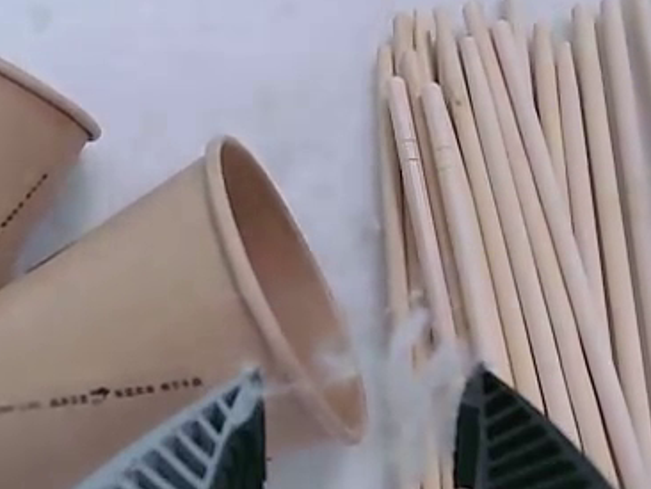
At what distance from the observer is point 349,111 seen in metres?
0.219

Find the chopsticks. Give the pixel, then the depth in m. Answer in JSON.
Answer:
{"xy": [541, 217], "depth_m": 0.202}

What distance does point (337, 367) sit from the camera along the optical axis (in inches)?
7.56

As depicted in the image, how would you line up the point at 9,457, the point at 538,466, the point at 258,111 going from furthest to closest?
the point at 258,111 → the point at 9,457 → the point at 538,466

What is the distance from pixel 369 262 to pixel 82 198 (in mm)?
81

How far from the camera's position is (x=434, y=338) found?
196 mm

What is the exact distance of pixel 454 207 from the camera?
0.660 feet

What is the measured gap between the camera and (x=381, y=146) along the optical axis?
0.698ft

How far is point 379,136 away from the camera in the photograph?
21.5 cm

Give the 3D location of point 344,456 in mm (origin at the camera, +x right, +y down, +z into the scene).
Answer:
(4, 51, 194)

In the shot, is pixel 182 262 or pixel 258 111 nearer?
pixel 182 262

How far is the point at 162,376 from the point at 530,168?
112 millimetres

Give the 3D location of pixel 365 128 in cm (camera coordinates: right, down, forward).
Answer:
(1.1, -3.1, 21.8)

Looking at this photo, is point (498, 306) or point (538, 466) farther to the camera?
point (498, 306)

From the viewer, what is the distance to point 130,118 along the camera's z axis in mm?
225

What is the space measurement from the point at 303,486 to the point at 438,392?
4.0 cm

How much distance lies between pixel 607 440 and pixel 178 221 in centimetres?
11.1

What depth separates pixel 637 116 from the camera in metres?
0.212
